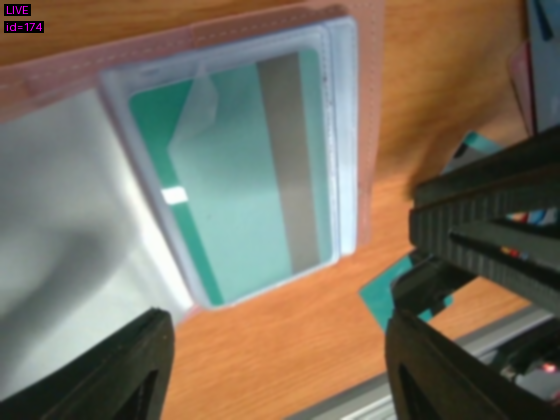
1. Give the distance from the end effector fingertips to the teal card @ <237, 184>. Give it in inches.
2
